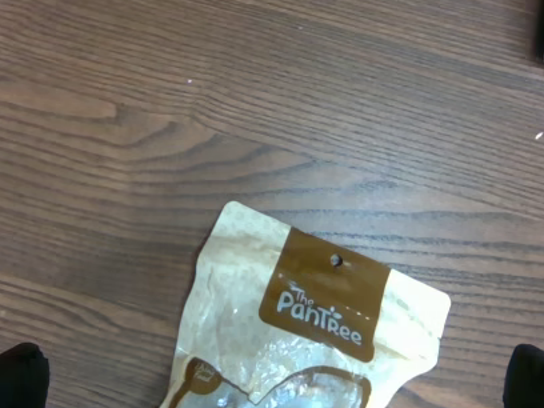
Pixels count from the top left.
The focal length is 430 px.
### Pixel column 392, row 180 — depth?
11.3 inches

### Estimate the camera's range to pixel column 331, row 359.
10.1 inches

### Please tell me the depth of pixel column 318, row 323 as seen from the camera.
10.5 inches

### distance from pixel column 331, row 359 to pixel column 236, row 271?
3.1 inches

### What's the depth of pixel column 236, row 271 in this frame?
10.8 inches

